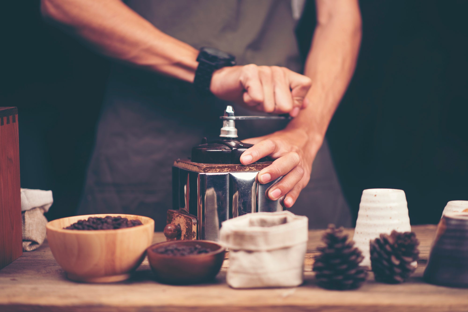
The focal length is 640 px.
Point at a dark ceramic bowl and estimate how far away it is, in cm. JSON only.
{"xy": [186, 263], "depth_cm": 74.0}
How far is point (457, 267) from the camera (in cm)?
74.6
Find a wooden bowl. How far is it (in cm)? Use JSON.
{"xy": [99, 249], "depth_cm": 73.7}
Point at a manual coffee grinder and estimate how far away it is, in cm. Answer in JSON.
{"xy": [217, 185], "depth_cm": 85.7}
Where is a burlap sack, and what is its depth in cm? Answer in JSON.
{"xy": [265, 249], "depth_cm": 72.3}
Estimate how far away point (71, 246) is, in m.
0.739
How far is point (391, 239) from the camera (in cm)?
76.5
